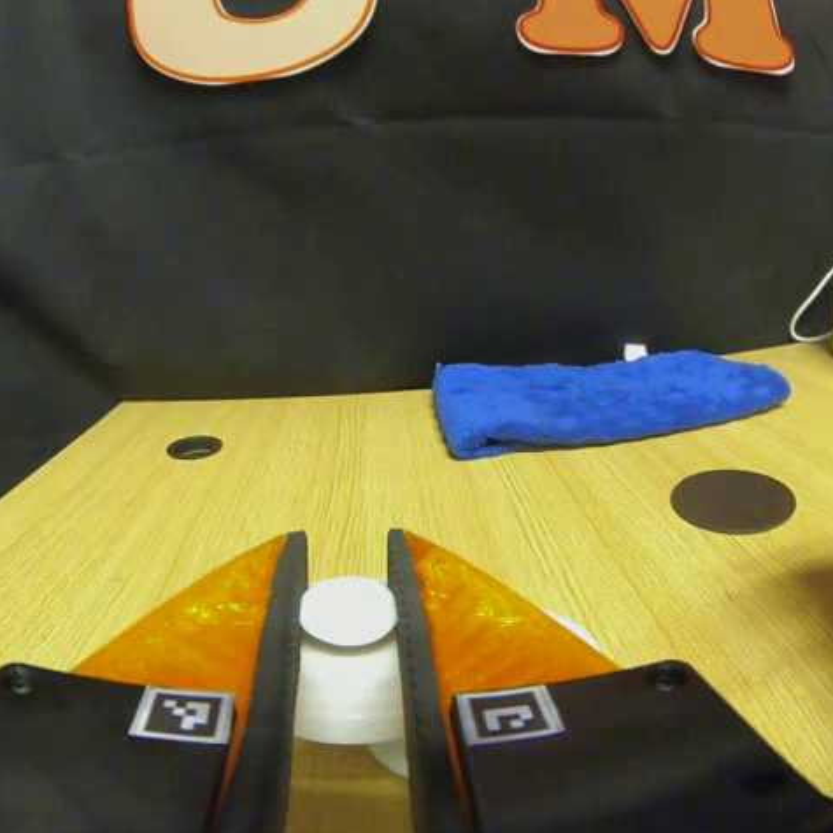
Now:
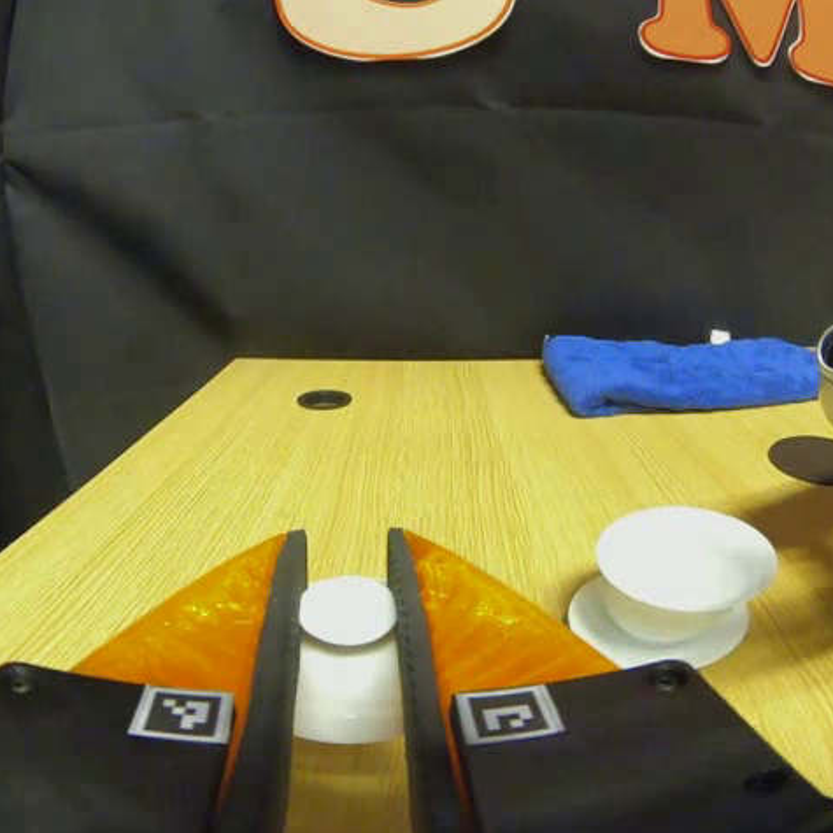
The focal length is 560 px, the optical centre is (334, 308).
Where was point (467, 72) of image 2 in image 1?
[330, 88]
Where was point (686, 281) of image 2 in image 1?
[589, 297]
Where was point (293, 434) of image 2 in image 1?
[151, 487]
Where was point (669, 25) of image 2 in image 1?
[551, 16]
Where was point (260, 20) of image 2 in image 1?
[118, 49]
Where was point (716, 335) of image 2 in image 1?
[630, 350]
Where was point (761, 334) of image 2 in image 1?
[681, 346]
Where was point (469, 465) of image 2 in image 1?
[324, 521]
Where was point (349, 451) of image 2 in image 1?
[202, 506]
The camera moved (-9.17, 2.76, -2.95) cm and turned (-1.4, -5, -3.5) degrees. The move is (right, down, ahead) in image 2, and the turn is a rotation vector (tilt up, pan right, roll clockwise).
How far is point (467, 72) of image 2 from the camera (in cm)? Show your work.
Same point in image 1: (330, 88)
Lens distortion: too large to triangulate
Depth ~ 55.5 cm
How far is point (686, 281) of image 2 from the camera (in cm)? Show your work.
Same point in image 1: (589, 297)
Lens distortion: too large to triangulate
Depth ~ 57.8 cm
